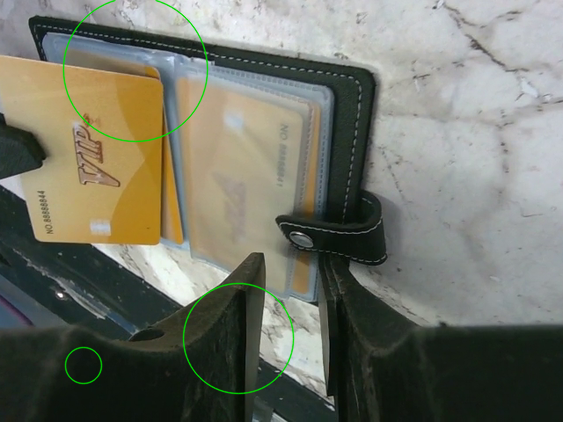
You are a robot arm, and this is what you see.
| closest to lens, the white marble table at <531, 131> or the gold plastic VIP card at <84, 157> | The white marble table |
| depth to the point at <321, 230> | 13.3 cm |
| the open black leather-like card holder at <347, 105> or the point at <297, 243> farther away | The point at <297, 243> |
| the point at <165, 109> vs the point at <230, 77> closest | The point at <230, 77> |
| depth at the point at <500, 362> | 3.1 cm |
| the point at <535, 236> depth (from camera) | 11.2 cm |
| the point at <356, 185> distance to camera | 13.0 cm |
